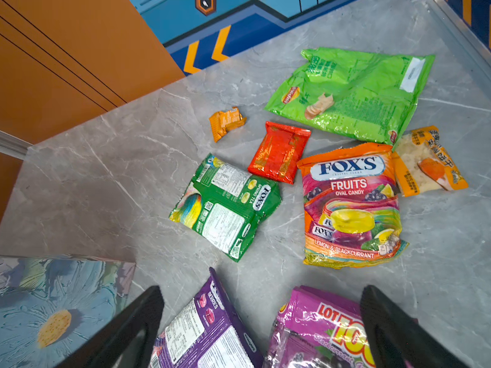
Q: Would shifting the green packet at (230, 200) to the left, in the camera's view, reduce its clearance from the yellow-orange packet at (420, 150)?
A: no
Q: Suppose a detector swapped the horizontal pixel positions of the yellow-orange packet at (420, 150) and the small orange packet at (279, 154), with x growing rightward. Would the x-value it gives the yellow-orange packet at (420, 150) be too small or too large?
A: too small
